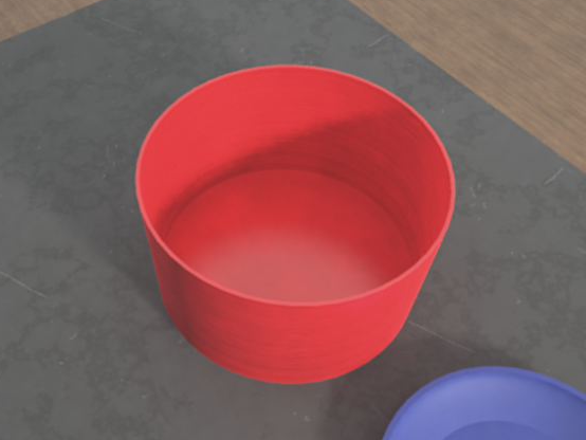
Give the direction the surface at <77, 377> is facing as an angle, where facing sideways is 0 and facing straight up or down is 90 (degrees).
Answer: 90
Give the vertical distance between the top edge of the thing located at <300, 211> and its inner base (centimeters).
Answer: 10.4
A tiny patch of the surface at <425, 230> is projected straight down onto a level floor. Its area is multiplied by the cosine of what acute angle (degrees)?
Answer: 87
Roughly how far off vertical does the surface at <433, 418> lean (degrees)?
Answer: 61
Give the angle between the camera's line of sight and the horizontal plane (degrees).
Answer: 52
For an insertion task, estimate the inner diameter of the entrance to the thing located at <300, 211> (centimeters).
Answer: 19.6
